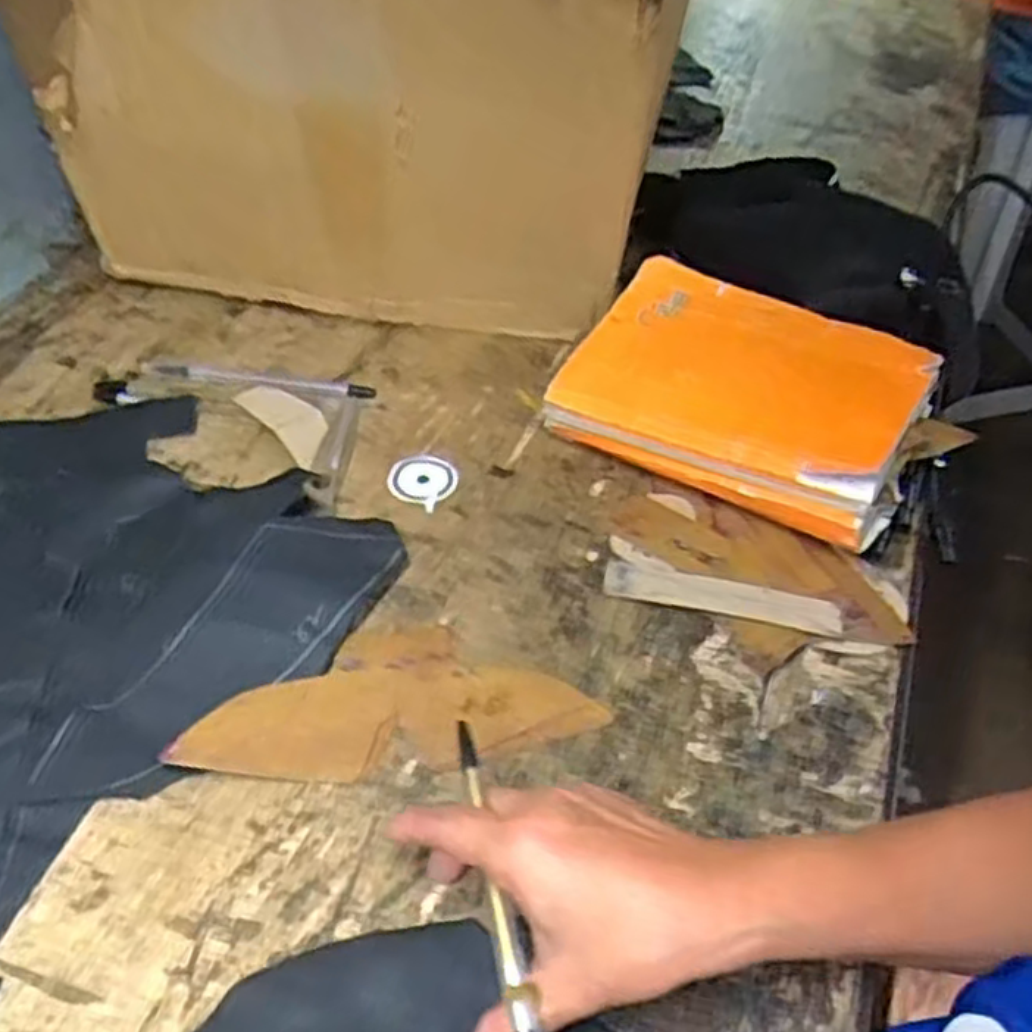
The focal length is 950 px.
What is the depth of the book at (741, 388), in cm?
56.3
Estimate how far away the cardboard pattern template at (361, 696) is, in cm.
45.4
